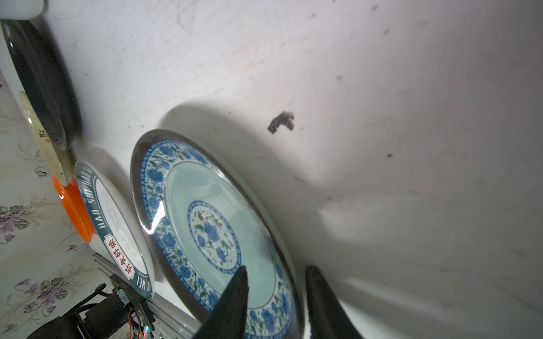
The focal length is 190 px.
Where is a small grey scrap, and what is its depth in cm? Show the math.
Location: (282, 121)
Edge pixels: (269, 123), (293, 120)
Size in pixels = √((293 − 269)² + (123 − 120)²) = 24 px
Physical size ≈ 1.0 cm
Distance from the camera = focal length × physical size / size in pixels = 190 × 1.0 / 24 = 7.9 cm
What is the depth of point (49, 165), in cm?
37.3
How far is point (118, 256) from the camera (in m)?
0.291
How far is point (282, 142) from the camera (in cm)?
8.1
